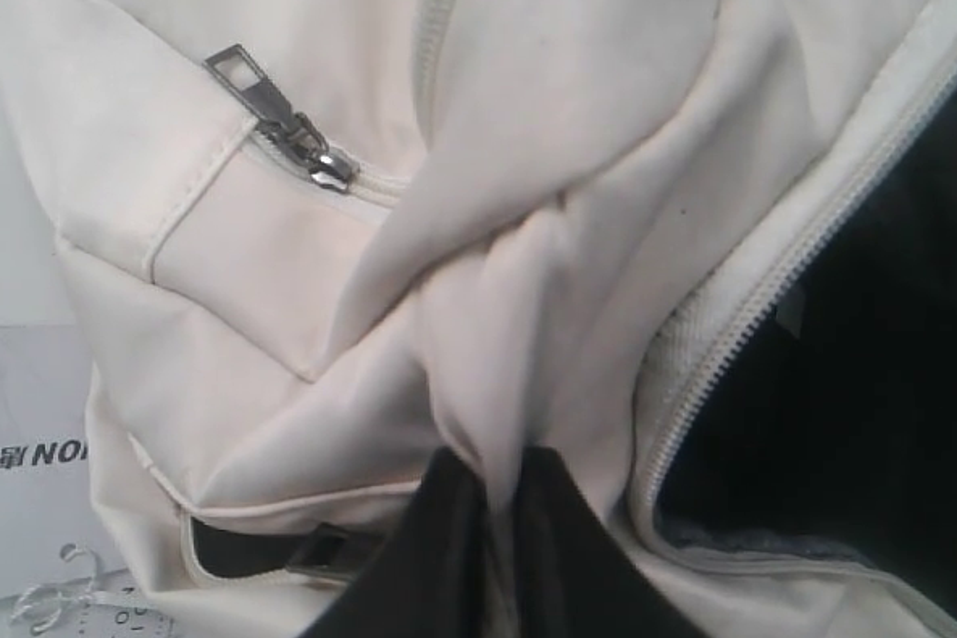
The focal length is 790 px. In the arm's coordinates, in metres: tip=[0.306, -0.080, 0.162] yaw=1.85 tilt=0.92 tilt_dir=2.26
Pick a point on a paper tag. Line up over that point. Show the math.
Paper tag: at (36, 478)
Where the gripper would land: (229, 441)
Gap right in the image ≈ -0.006 m
Gap up in the image ≈ -0.020 m
Image right, in the arm's axes = (cos(yaw), sin(yaw)) = (cos(1.85), sin(1.85)) = (-0.276, 0.961)
Image up, in the arm's axes = (-sin(yaw), cos(yaw)) = (-0.961, -0.276)
Move = gap right * image right + gap up * image up = -0.006 * (-0.276, 0.961) + (-0.020) * (-0.961, -0.276) = (0.021, 0.000) m
Target = tip + move = (0.306, -0.080) + (0.021, 0.000) = (0.327, -0.080) m
Distance to move = sqrt(0.021^2 + 0.000^2) = 0.021 m
Lined up before the move (within 0.02 m)? 0.021 >= 0.02, so no
